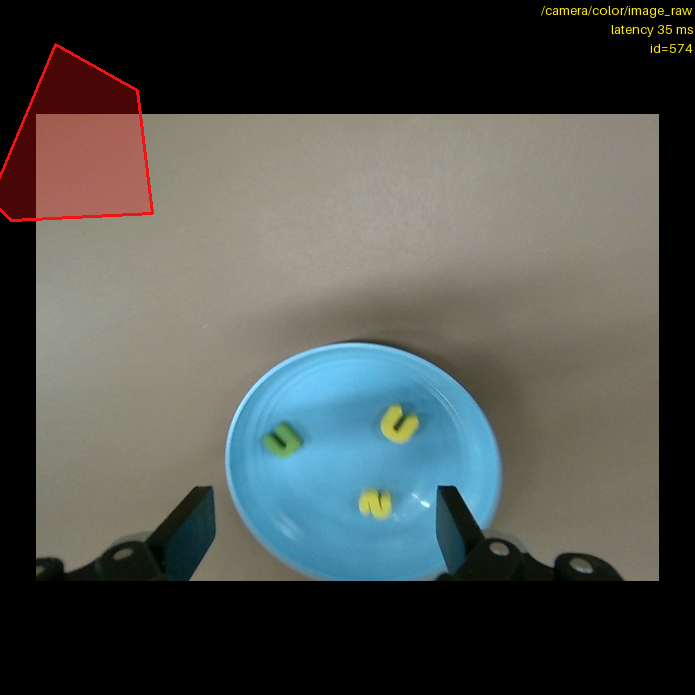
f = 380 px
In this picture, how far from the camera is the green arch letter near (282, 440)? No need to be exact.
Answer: 29 cm.
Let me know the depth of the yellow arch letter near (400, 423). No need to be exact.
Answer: 27 cm.
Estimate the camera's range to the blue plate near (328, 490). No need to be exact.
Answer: 30 cm.
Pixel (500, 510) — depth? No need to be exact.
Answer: 29 cm.
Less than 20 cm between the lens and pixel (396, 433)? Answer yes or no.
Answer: No.
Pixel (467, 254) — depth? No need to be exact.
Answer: 25 cm.
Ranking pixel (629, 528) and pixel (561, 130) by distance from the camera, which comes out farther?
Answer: Pixel (629, 528).
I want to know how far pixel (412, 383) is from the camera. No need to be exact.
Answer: 26 cm.
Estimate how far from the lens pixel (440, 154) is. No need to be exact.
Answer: 24 cm.
